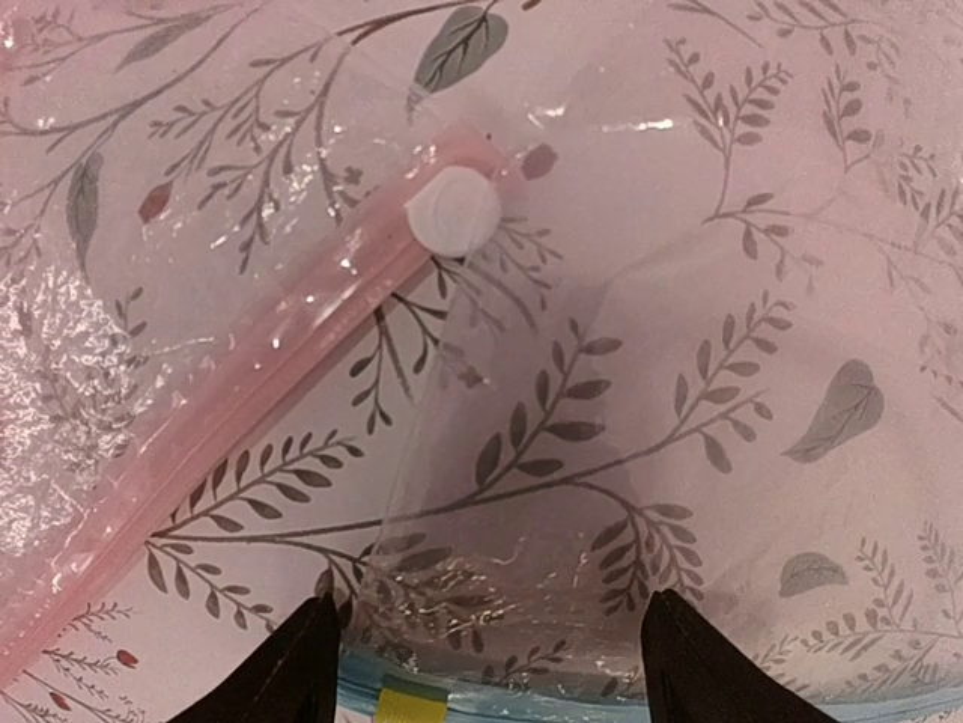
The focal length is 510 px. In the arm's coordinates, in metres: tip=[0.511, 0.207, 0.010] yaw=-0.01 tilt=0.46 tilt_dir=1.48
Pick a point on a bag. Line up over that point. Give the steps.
Bag: at (175, 297)
Where the gripper would land: (490, 615)
Offset right in the image ≈ -0.065 m
Offset up in the image ≈ 0.067 m
Image right, in the arm's axes = (cos(yaw), sin(yaw)) = (cos(-0.01), sin(-0.01)) = (1.000, -0.010)
Image up, in the arm's axes = (-sin(yaw), cos(yaw)) = (0.010, 1.000)
Move = offset right * image right + offset up * image up = -0.065 * (1.000, -0.010) + 0.067 * (0.010, 1.000) = (-0.064, 0.068) m
Target = tip + move = (0.511, 0.207) + (-0.064, 0.068) = (0.447, 0.275) m
Length of the move = sqrt((-0.064)^2 + 0.068^2) = 0.093 m
Lined up before moving (within 0.02 m)? 0.093 >= 0.02, so no
